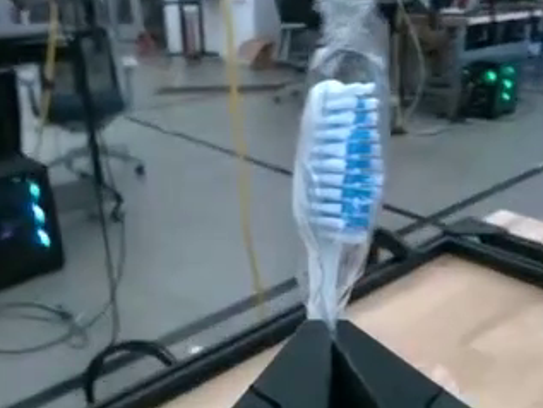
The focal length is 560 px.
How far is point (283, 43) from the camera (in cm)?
534.7
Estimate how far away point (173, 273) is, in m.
2.462
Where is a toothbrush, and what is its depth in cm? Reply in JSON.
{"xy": [341, 167], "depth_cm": 10.3}
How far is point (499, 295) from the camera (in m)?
0.605
